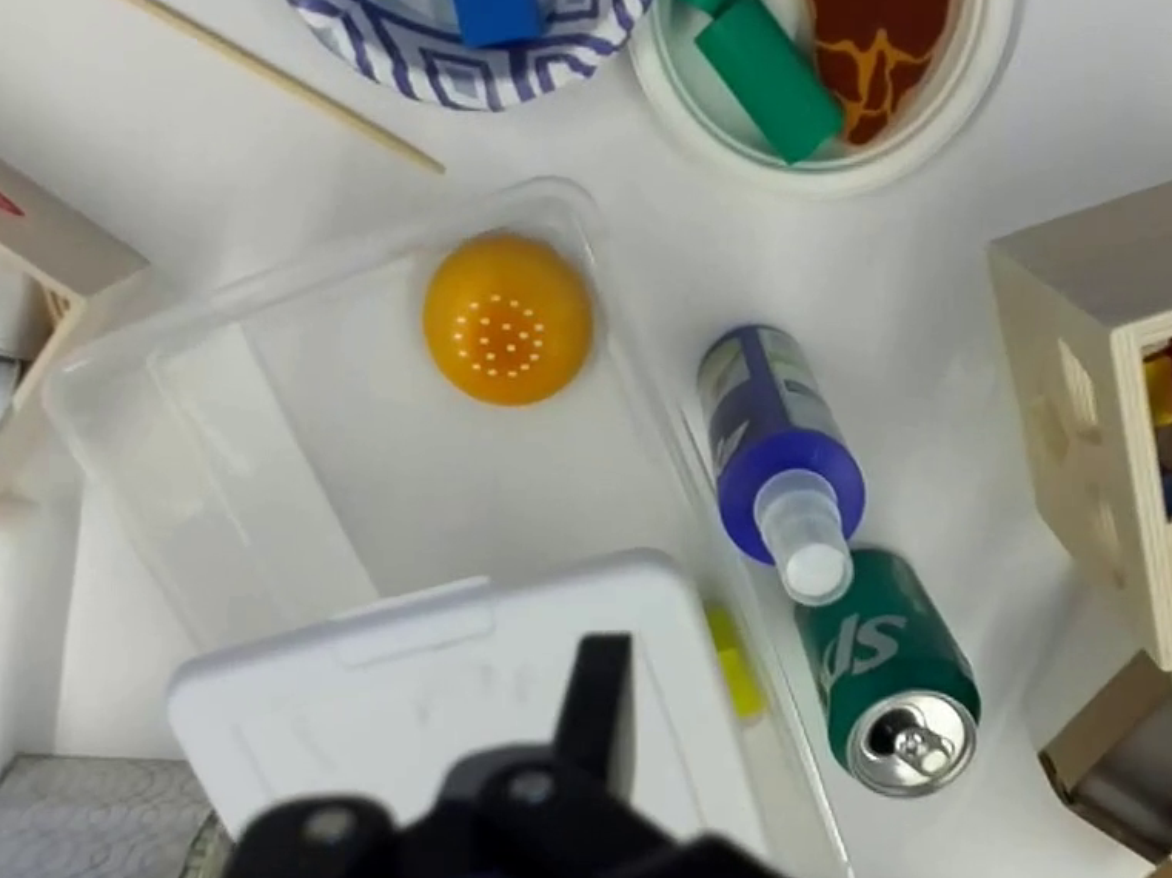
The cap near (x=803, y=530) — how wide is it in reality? 2.4 centimetres or so.
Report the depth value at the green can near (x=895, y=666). 45.6 centimetres, roughly.
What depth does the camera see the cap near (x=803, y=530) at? Approximately 34.7 centimetres.
